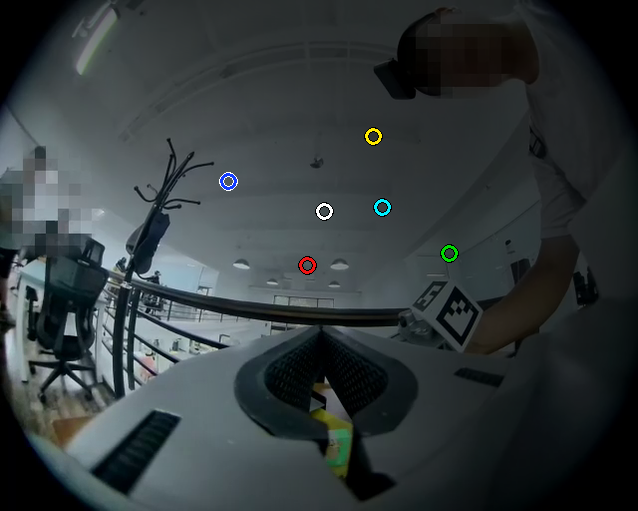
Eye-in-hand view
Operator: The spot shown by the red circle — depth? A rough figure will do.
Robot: 695 cm
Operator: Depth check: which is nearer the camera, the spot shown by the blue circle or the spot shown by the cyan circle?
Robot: The spot shown by the blue circle
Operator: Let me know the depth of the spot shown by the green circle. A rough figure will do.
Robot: 368 cm
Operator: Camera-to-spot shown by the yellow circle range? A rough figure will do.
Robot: 230 cm
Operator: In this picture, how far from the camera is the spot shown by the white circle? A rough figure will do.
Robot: 433 cm
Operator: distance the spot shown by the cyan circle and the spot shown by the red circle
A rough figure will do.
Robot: 419 cm
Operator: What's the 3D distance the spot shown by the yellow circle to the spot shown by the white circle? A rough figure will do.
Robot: 238 cm
